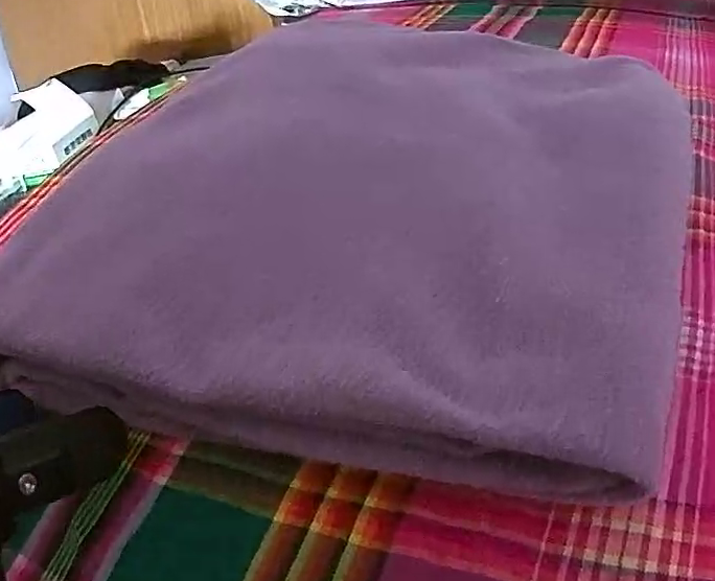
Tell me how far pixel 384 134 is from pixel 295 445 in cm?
9.1

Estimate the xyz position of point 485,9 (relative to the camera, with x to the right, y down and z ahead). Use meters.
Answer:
(0.090, -0.239, 0.500)

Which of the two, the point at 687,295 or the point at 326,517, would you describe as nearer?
the point at 326,517

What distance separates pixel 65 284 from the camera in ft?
0.57

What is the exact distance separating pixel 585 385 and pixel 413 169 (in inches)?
3.11

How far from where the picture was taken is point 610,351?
0.12 m

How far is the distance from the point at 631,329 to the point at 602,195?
0.05 metres

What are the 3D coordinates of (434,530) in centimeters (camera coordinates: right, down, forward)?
(1.6, 5.2, 13.3)

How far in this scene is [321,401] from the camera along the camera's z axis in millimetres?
124

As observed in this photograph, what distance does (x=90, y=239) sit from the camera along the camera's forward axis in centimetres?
18.4

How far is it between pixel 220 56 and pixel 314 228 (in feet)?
3.33

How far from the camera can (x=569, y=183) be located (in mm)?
157

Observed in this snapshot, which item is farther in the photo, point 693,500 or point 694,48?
point 694,48

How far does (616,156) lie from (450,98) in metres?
0.06

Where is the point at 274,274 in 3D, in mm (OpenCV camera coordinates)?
(-20, -4, 153)

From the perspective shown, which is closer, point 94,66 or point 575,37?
point 575,37

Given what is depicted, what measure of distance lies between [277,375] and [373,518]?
0.04m

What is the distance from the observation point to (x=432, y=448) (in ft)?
0.40

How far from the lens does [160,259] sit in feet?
0.55

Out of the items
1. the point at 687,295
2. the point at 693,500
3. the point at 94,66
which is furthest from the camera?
the point at 94,66

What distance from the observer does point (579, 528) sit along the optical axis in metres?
0.12

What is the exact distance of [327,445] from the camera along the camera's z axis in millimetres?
135

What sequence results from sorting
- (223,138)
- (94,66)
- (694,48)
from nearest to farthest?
(223,138) < (694,48) < (94,66)
